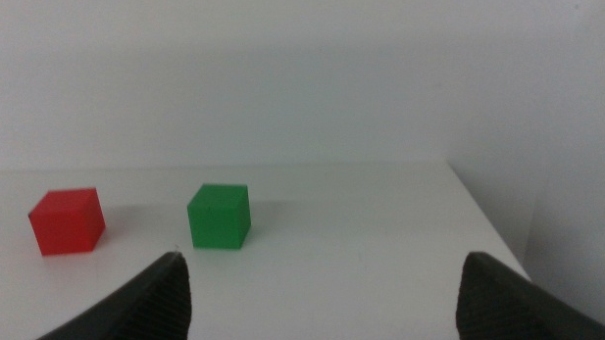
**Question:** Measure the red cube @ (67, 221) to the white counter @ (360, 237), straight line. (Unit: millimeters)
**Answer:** Approx. 302 millimetres.

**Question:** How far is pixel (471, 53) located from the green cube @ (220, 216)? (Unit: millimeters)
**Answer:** Approx. 397 millimetres.

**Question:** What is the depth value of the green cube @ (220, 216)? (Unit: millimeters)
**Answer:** Approx. 445 millimetres.

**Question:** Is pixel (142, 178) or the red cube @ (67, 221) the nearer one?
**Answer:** The red cube @ (67, 221).

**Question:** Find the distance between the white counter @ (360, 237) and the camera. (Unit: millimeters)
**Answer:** Approx. 474 millimetres.

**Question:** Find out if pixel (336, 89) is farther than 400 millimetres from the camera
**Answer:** Yep.

